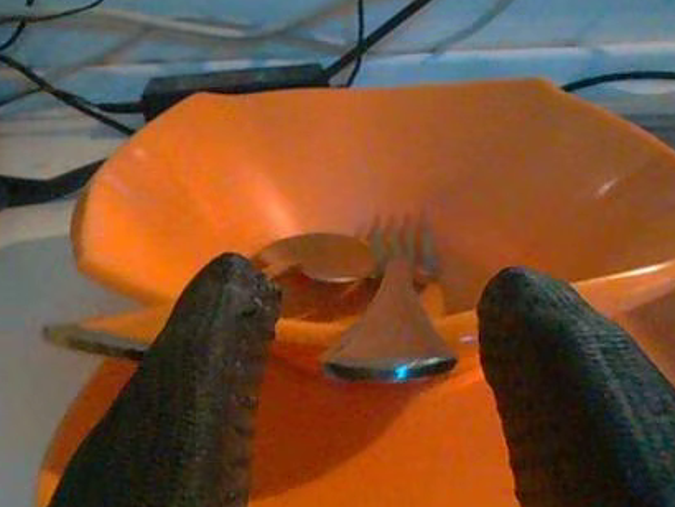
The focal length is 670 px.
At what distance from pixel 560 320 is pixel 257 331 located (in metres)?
0.04

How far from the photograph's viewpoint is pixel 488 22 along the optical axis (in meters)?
0.50

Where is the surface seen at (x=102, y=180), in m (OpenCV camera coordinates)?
(-0.078, -0.024, 0.220)

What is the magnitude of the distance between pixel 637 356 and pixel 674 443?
1.3 cm

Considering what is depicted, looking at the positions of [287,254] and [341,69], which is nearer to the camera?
[287,254]

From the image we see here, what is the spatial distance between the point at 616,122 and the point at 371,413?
140 mm

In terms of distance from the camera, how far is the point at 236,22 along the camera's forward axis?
491mm

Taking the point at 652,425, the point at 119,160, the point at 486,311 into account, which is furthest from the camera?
the point at 119,160

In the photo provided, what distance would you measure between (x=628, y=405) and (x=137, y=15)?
0.50 metres

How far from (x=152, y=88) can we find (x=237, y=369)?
1.410 ft

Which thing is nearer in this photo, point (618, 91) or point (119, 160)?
point (119, 160)

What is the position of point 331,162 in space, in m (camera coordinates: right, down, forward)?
(-0.002, -0.039, 0.288)

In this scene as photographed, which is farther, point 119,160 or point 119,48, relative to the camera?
point 119,48

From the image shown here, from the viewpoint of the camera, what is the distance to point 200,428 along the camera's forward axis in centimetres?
6.6

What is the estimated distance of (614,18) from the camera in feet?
1.62

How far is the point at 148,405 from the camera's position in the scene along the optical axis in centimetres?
6.9

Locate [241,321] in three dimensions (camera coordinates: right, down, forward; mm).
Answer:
(-12, 9, 86)

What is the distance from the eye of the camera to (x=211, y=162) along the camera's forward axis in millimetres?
270

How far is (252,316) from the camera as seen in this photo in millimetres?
90

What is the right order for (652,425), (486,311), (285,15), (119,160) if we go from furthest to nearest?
(285,15)
(119,160)
(486,311)
(652,425)

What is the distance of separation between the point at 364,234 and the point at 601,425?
0.711 ft

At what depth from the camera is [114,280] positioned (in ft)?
0.53

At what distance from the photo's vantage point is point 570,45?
50.5 cm
